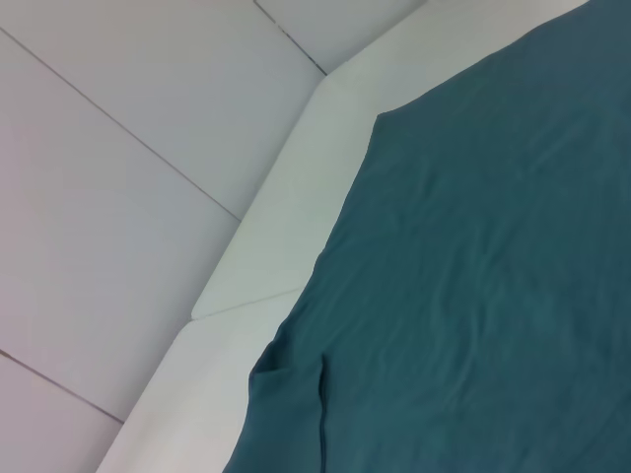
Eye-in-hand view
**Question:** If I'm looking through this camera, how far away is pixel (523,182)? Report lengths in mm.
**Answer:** 493 mm

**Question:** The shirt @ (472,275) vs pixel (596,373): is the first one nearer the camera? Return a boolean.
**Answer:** False

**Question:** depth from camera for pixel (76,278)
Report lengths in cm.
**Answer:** 89.8 cm

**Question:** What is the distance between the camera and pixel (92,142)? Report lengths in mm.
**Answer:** 942 mm

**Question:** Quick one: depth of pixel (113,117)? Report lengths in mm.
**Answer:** 968 mm

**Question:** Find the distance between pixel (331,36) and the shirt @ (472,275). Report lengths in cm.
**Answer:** 80.5 cm

